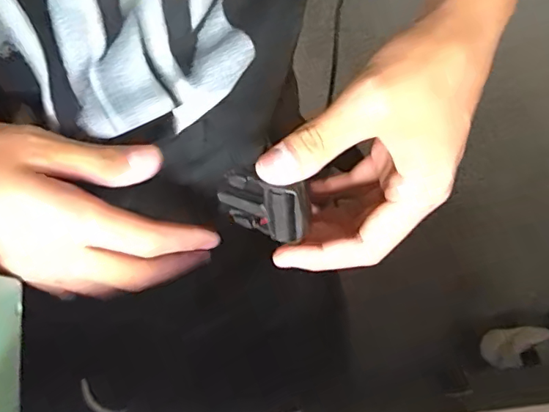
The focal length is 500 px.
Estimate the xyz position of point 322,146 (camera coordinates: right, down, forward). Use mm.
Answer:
(22, -27, 233)

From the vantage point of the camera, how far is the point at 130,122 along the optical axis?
0.860 feet

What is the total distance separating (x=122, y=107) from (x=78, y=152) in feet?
0.121

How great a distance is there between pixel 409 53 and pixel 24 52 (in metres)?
0.179

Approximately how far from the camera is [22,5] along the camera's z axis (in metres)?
0.223

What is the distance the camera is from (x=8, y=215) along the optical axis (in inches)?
8.61

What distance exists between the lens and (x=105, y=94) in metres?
0.258

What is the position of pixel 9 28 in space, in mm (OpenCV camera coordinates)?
(-121, -81, 227)

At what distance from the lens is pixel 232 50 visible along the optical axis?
10.86 inches

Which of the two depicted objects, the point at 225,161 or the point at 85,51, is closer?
the point at 85,51

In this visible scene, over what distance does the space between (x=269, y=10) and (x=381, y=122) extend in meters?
0.122

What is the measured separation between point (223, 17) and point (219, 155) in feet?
0.273

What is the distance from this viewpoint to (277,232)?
0.257 m

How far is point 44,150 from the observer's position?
22.8cm

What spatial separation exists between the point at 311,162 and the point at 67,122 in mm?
122

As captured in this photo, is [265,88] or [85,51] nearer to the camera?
[85,51]

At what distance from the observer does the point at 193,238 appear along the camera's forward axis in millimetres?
279

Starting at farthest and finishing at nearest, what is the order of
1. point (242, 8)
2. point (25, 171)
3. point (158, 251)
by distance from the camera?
point (242, 8) → point (158, 251) → point (25, 171)

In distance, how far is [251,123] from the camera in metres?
0.322

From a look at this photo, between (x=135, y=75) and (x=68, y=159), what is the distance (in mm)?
60

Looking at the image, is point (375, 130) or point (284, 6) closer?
point (375, 130)

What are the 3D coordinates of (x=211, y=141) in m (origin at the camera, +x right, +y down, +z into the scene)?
(-0.040, -0.041, 0.319)

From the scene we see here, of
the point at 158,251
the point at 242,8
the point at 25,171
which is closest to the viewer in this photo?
the point at 25,171
